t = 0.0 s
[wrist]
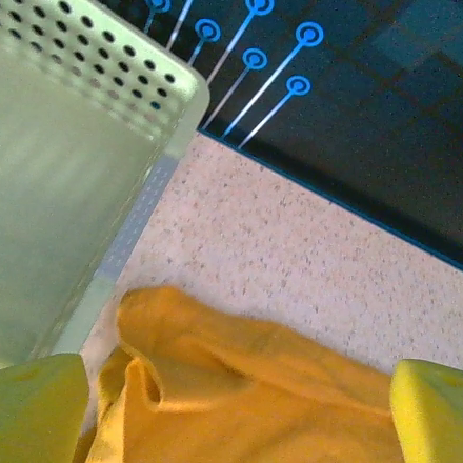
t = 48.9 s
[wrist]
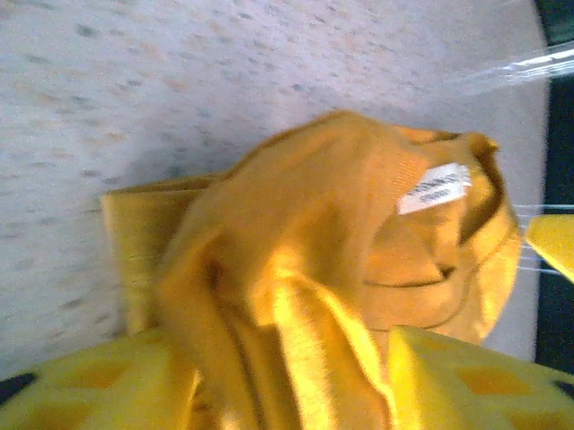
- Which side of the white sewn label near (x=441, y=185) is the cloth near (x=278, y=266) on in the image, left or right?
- Left.
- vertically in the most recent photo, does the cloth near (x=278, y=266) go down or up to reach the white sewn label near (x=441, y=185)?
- Up.
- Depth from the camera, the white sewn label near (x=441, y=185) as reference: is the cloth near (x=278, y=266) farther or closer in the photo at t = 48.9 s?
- Closer.
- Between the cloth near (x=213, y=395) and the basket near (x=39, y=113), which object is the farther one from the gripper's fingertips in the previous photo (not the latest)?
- The basket.
